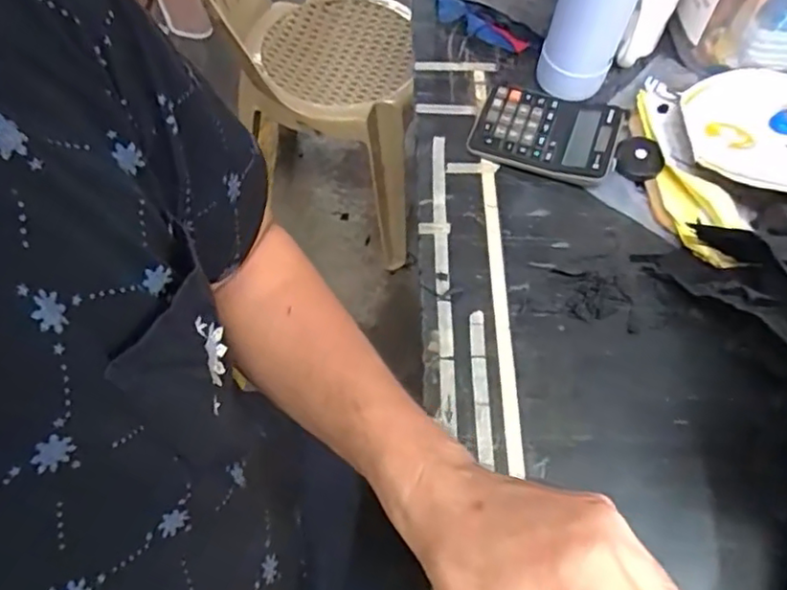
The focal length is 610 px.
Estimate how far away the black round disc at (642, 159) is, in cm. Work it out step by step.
Opposite edges: (615, 159), (664, 159)
Actual span ~ 5.0 cm
Span in the image = 664 - 615 = 49 px
Distance from the camera = focal length * actual span / span in the image = 610 * 5.0 / 49 = 62.2 cm
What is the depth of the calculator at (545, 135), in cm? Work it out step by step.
Opposite edges: (475, 118), (614, 153)
Actual span ~ 15.2 cm
Span in the image = sqrt((614 - 475)**2 + (153 - 118)**2) = 143 px
Distance from the camera = focal length * actual span / span in the image = 610 * 15.2 / 143 = 64.8 cm
